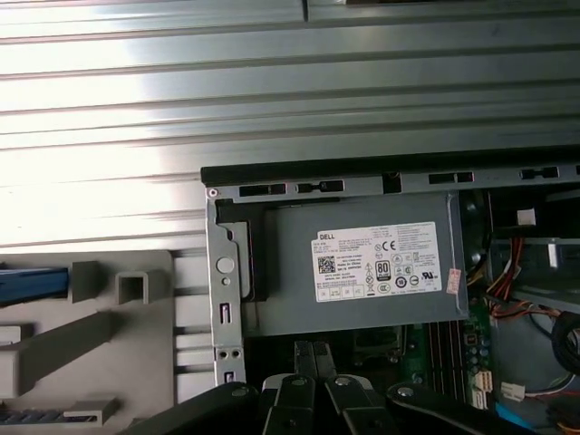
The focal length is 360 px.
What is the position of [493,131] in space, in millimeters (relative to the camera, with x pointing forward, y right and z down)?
(387, 221, -99)

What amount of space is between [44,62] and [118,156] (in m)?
0.13

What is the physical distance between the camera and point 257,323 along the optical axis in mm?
213

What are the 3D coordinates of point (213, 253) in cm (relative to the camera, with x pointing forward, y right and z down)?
(20.1, -4.3, 1.7)

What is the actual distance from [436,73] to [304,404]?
1.291 feet

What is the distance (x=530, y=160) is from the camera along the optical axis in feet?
0.70

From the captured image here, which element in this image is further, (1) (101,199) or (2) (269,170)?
(1) (101,199)

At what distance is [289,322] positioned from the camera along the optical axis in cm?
21.4

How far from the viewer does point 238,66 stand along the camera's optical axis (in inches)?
15.09

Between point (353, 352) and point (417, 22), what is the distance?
1.177ft

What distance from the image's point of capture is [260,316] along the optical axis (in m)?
0.21

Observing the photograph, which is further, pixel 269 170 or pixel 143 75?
pixel 143 75

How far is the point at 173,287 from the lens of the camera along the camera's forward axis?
0.37 metres

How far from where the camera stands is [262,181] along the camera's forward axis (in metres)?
0.21

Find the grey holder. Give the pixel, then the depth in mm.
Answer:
[101, 334], 343 mm

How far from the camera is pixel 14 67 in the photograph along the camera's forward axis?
0.38m

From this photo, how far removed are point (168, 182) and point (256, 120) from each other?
0.373ft

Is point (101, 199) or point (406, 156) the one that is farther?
point (101, 199)

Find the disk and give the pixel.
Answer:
(32, 284)
